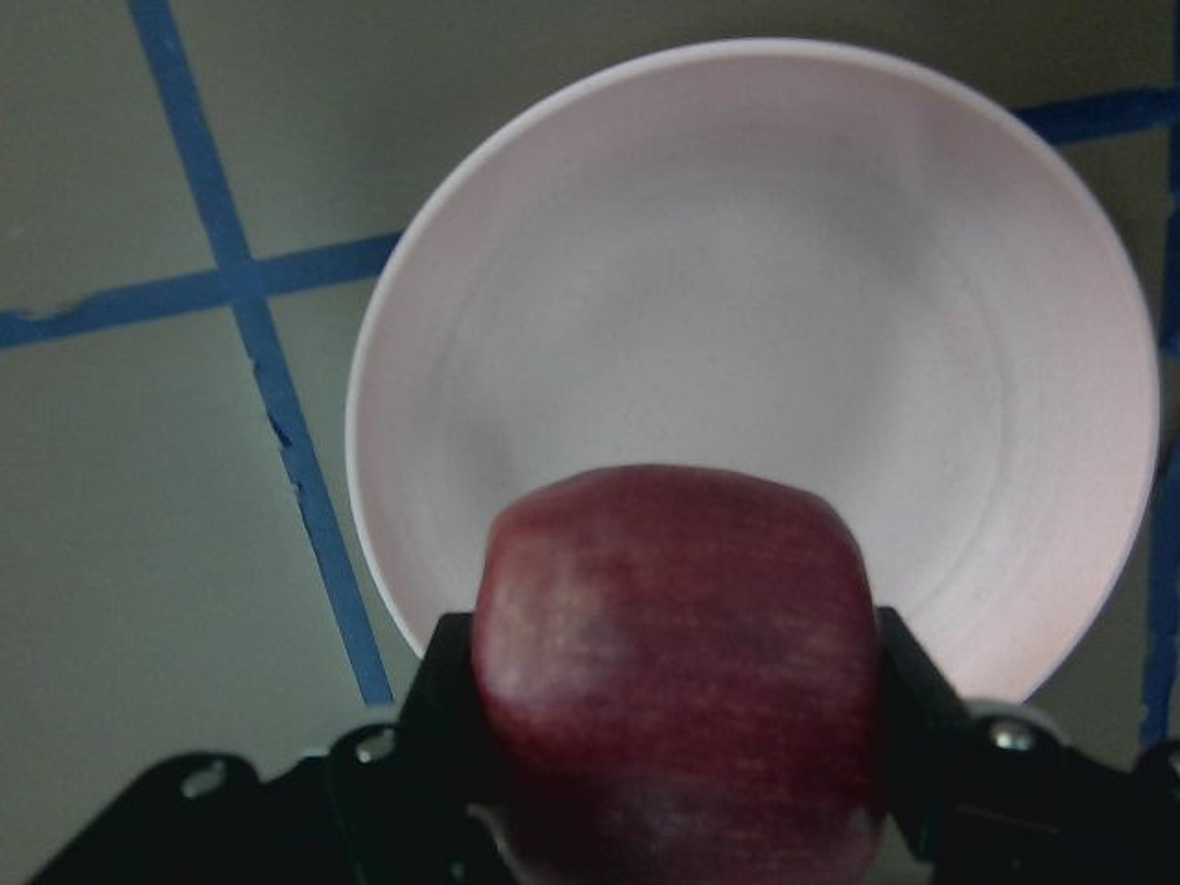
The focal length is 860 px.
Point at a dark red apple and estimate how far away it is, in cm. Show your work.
Position in the image: (673, 635)
Endpoints: (474, 674), (878, 674)
Size in the image = 878 - 474 = 404 px
Actual size ≈ 5.9 cm
Depth = focal length * actual size / size in the image = 860 * 5.9 / 404 = 12.6 cm
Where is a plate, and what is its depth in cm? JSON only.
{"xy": [793, 262], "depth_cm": 21.5}
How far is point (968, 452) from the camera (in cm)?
23.2
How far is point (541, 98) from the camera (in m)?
0.209
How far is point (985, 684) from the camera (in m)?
0.235
